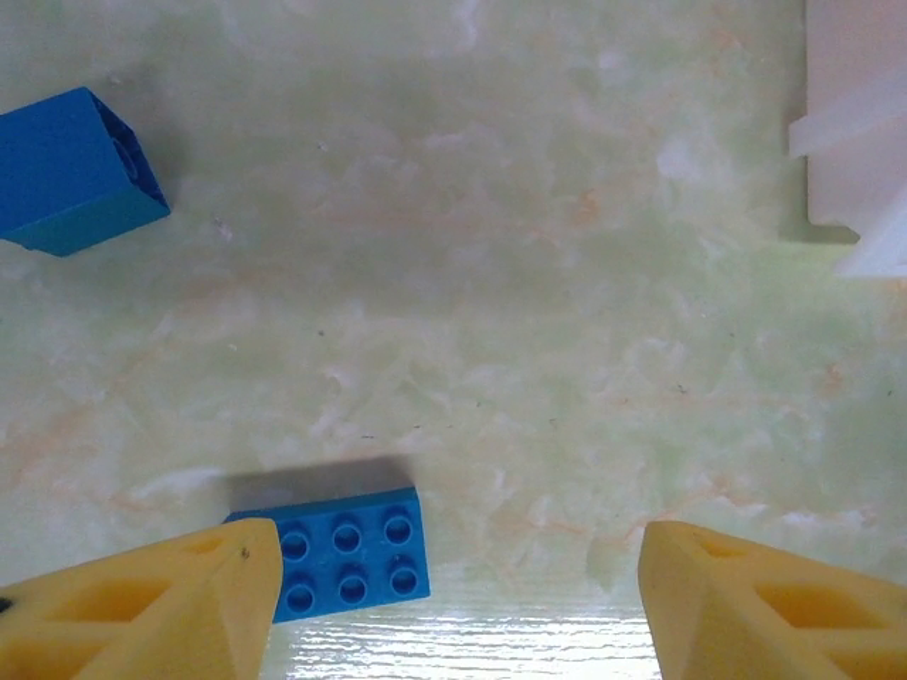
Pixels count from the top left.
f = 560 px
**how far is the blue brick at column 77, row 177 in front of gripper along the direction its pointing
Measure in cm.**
8.8 centimeters ahead.

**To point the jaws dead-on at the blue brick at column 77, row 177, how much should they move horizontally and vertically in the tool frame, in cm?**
To line the gripper up with the blue brick at column 77, row 177 in its own frame, it should move 11.0 centimeters to the left and 3.6 centimeters up.

